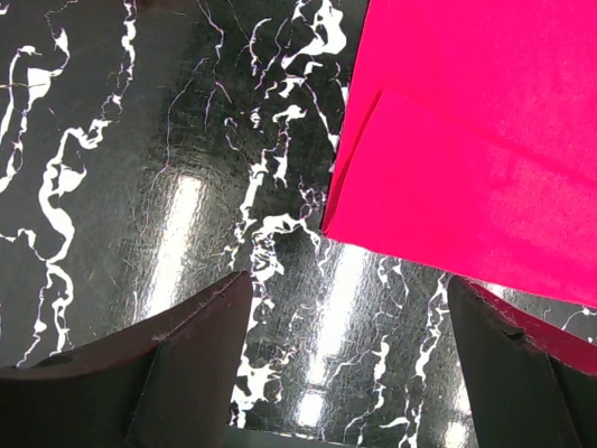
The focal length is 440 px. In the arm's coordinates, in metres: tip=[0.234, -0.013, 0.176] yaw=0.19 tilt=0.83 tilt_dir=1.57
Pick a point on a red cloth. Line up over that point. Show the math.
Red cloth: at (526, 146)
Going straight down, the gripper lands at: (304, 241)
Error right in the image ≈ 0.170 m
Error up in the image ≈ 0.074 m
Image right, in the arm's axes = (cos(yaw), sin(yaw)) = (cos(0.19), sin(0.19)) = (0.982, 0.189)
Image up, in the arm's axes = (-sin(yaw), cos(yaw)) = (-0.189, 0.982)
Move = error right × image right + error up × image up = 0.170 × (0.982, 0.189) + 0.074 × (-0.189, 0.982) = (0.153, 0.105) m
Goal = tip + move = (0.234, -0.013) + (0.153, 0.105) = (0.387, 0.092) m
Length of the move = √(0.153² + 0.105²) = 0.186 m
Already lined up (within 0.02 m)? 0.186 ≥ 0.02, so no
